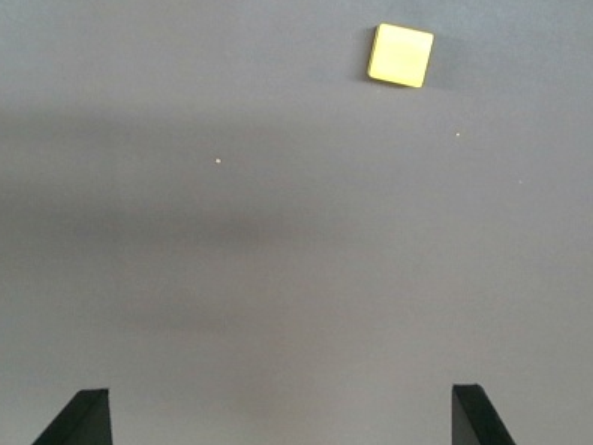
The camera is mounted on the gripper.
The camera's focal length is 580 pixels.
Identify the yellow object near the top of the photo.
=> It looks like a small yellow block.
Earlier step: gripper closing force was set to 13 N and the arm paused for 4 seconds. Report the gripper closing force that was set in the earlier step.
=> 13 N
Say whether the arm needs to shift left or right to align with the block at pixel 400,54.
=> The block at pixel 400,54? right.
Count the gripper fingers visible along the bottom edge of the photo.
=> Two
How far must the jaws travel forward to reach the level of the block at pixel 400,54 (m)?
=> 0.386 m in the pointing direction.
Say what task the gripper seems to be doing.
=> Probably reaching for a block
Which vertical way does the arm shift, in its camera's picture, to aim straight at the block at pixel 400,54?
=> Go up to aim at the block at pixel 400,54.
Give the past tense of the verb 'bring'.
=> Brought
